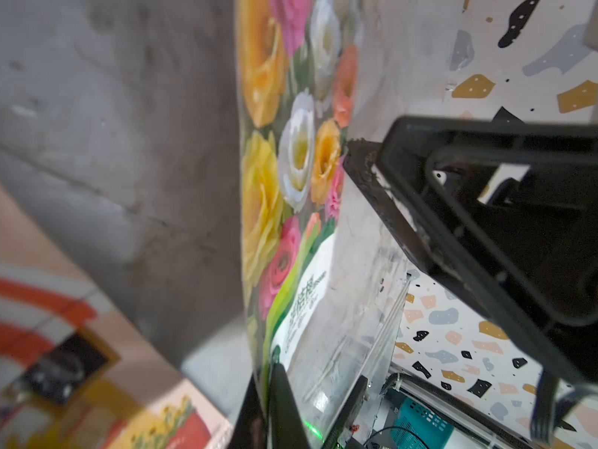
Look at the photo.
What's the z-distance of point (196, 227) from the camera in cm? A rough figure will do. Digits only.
7
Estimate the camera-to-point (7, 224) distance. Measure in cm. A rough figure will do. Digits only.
4
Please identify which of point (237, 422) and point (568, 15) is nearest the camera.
point (237, 422)
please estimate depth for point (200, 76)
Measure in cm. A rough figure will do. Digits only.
6
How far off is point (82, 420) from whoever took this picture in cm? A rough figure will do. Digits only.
6
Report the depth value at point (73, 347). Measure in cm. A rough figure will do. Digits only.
5
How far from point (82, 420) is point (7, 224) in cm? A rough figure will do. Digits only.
5
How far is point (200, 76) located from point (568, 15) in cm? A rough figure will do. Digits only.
40
